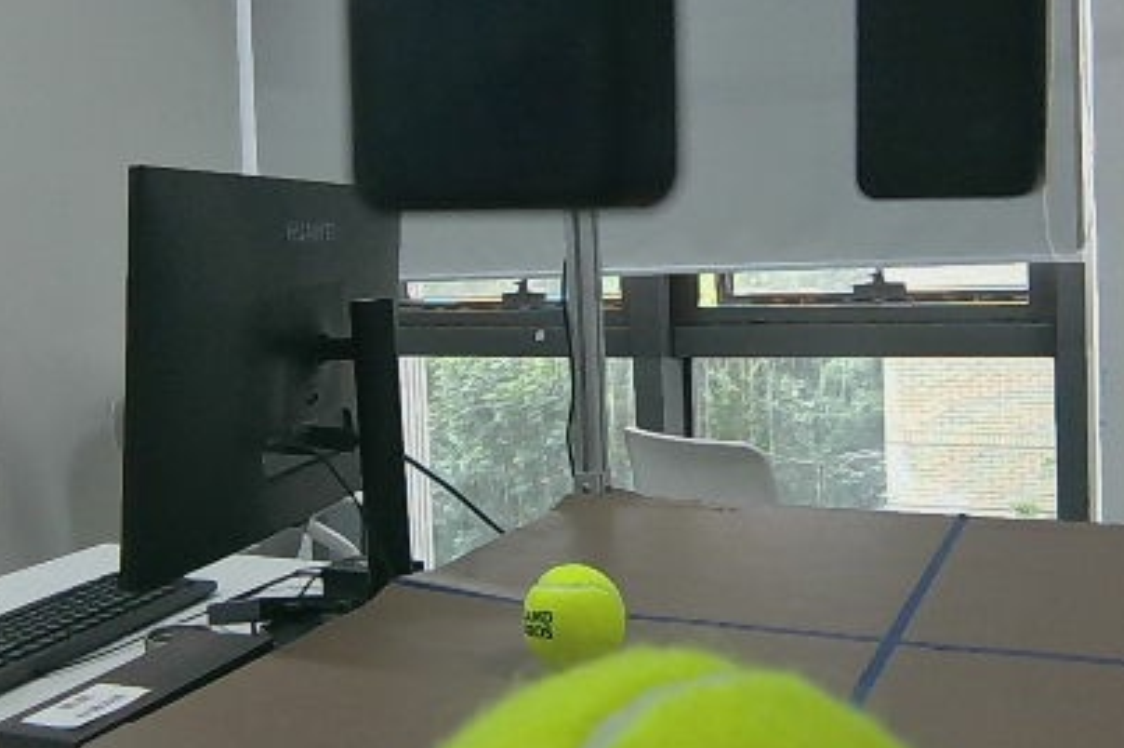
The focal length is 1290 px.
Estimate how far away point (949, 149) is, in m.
0.185
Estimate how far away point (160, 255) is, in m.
0.969
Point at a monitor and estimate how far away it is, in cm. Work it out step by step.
Pixel: (263, 397)
Opposite edges: (266, 536), (270, 178)
Apparent size = √((270 - 266)² + (536 - 178)²) = 358 px
Actual size ≈ 31.2 cm
Distance = focal length × actual size / apparent size = 1290 × 31.2 / 358 = 112.4 cm
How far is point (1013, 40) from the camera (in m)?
0.183
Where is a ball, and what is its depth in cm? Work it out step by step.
Pixel: (573, 621)
Opposite edges: (525, 615), (623, 615)
Apparent size = 623 - 525 = 98 px
Actual size ≈ 6.4 cm
Distance = focal length × actual size / apparent size = 1290 × 6.4 / 98 = 84.2 cm
